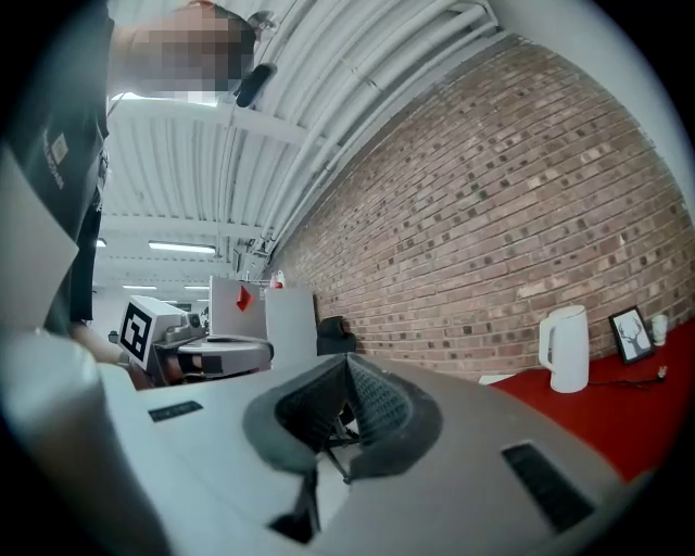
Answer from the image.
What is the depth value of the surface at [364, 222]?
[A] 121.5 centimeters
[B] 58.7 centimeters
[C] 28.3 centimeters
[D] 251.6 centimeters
A
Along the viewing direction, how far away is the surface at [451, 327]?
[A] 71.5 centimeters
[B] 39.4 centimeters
A
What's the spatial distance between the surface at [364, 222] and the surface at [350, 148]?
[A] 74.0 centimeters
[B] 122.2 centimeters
A
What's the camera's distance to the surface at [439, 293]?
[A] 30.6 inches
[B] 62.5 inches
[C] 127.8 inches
A
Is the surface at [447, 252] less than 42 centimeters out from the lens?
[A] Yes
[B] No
B
